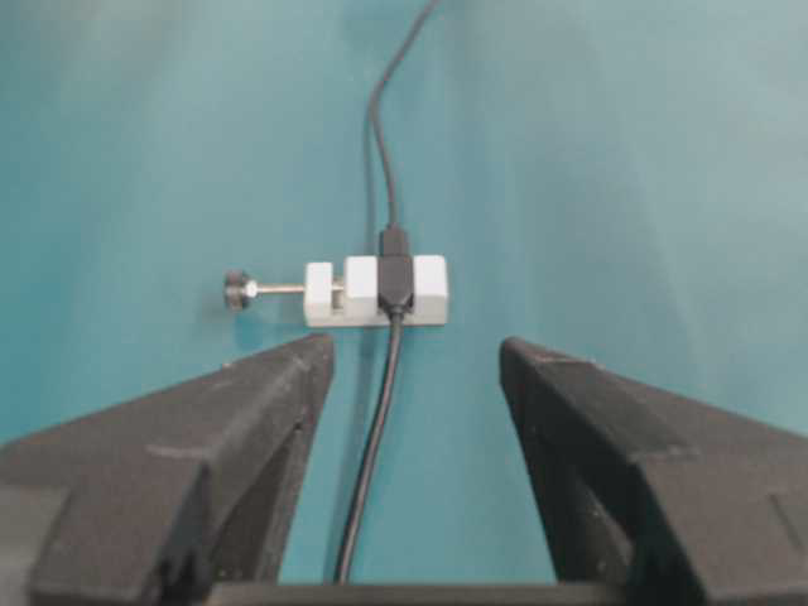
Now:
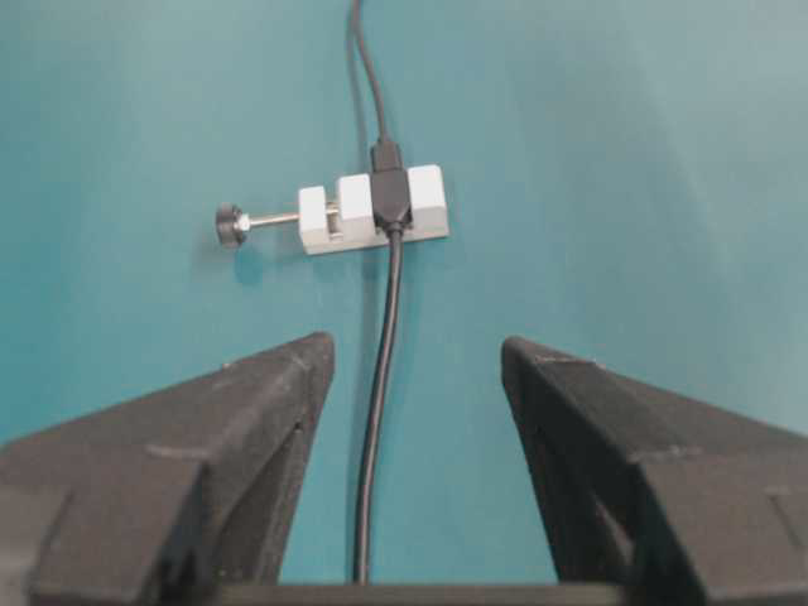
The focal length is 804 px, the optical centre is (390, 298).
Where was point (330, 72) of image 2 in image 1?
[346, 158]
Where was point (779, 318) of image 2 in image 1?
hidden
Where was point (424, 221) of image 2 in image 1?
[425, 308]
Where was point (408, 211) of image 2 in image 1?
[411, 296]
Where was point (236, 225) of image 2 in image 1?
[243, 290]
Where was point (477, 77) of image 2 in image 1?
[486, 180]
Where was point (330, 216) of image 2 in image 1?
[335, 292]
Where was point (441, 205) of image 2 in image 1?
[443, 294]
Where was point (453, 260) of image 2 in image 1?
[449, 349]
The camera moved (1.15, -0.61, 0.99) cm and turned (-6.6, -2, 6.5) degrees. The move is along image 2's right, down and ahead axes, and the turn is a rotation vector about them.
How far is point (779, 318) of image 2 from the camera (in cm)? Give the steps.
Match in image 1: hidden, so can't triangulate
Depth by eye ≈ 31.8 cm
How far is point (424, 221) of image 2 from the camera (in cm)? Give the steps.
Match in image 1: (425, 308)
Lens distortion: small
With the camera's turn undone = (425, 308) rotated by (6.6, 2, -6.5) degrees = (449, 210)
Parallax in x = 449 - 424 = 25 px
Pixels from centre = 449 - 390 = 59 px
Depth = (focal length · move right - pixels from centre · move ahead) / parallax = (804 · 1.15 - 59 · 0.99) / 25 = (924.6 - 58.41) / 25 = 866.19 / 25 = 34.6 cm
